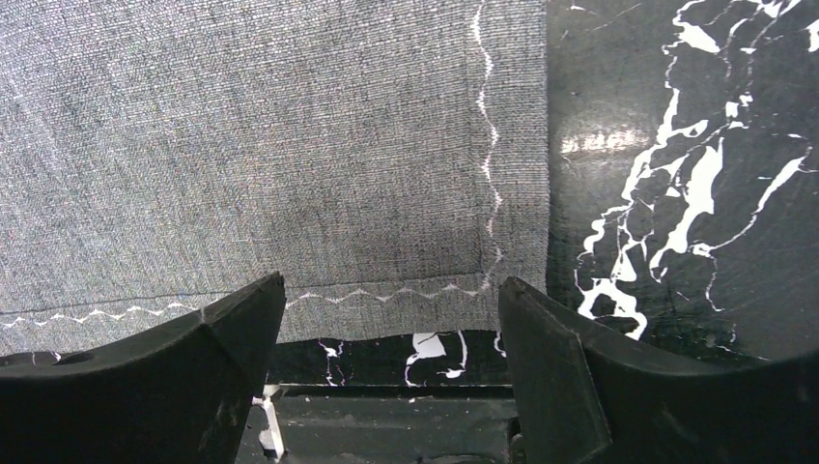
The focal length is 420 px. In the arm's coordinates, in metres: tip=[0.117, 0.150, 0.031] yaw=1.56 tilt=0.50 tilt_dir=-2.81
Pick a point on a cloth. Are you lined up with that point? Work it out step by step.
Cloth: at (245, 139)
Going straight down, the gripper lands at: (399, 259)
Offset right in the picture ≈ -0.059 m
Offset up in the picture ≈ 0.046 m
Picture right, in the arm's axes = (cos(yaw), sin(yaw)) = (cos(1.56), sin(1.56)) = (0.011, 1.000)
Picture up, in the arm's axes = (-sin(yaw), cos(yaw)) = (-1.000, 0.011)
Move = offset right * picture right + offset up * picture up = -0.059 * (0.011, 1.000) + 0.046 * (-1.000, 0.011) = (-0.047, -0.058) m
New position = tip + move = (0.117, 0.150) + (-0.047, -0.058) = (0.070, 0.092) m
Length of the move = sqrt((-0.047)^2 + (-0.058)^2) = 0.075 m
Lined up (within 0.02 m)? 0.075 >= 0.02, so no
